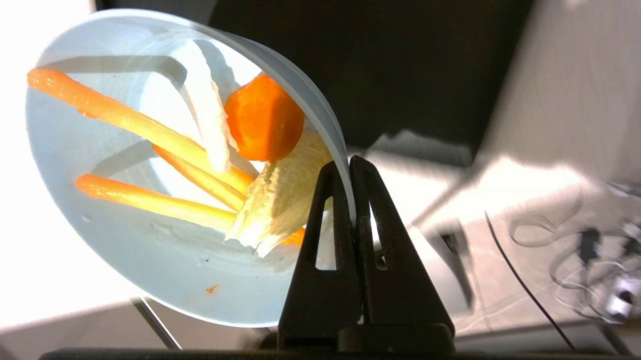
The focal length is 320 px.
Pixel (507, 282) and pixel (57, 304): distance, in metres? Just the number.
1.359
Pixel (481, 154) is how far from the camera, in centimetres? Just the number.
22.5
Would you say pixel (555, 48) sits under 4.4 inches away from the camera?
nope
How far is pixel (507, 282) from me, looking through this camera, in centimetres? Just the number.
122.8
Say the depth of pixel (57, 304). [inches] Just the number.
13.0
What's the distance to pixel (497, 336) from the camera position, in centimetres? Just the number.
132.1
